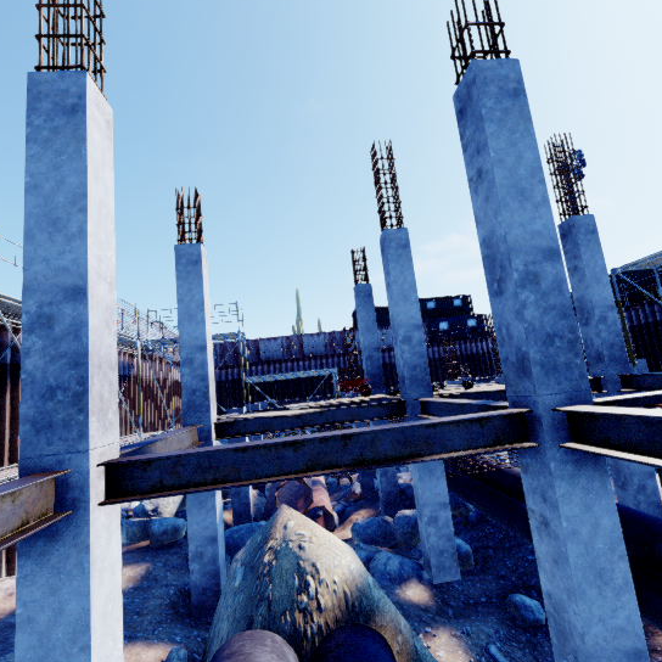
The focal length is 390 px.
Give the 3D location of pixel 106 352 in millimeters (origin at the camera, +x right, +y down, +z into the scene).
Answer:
(-2354, 222, 4113)

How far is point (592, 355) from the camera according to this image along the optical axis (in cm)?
987

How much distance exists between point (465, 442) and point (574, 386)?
4.20ft

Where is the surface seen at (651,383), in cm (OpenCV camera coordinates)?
(709, 117, 858)

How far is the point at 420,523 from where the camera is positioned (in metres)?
8.94

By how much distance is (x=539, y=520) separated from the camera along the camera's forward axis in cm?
423

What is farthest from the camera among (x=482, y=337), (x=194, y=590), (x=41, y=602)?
(x=482, y=337)

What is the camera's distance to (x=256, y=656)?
3.69 m

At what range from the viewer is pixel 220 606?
643cm

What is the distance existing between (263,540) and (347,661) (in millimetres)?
2446

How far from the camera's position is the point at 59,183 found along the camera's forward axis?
399cm

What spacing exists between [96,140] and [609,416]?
5.90m

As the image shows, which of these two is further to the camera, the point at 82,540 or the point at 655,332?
the point at 655,332

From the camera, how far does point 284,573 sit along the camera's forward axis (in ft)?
16.2

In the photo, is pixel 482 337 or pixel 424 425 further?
pixel 482 337

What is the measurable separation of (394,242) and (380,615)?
24.2 ft

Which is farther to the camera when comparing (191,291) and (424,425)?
(191,291)

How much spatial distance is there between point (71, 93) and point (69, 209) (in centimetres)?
134

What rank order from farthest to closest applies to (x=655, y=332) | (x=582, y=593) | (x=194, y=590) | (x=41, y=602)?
(x=655, y=332)
(x=194, y=590)
(x=582, y=593)
(x=41, y=602)

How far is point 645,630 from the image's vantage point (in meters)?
7.08

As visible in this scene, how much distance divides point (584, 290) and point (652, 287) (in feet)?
58.9

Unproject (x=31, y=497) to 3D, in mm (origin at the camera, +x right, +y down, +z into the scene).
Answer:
(-2467, 1366, 3256)

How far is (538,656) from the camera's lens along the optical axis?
7232 millimetres
